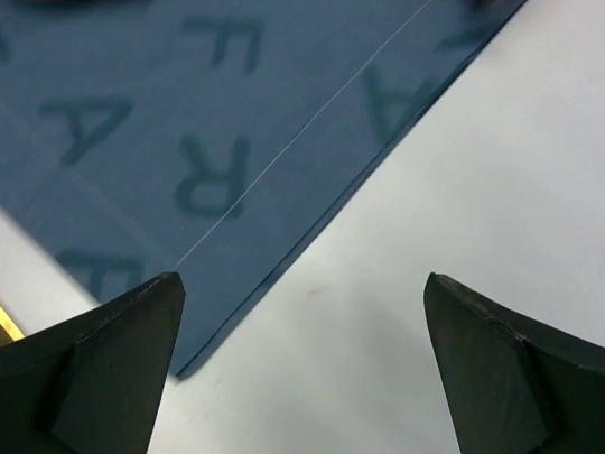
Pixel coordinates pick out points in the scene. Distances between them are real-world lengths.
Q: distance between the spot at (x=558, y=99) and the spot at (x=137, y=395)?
12.5 inches

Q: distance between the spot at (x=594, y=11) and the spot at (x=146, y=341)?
14.4 inches

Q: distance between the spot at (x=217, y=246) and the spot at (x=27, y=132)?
5.8 inches

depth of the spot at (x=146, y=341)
4.5 inches

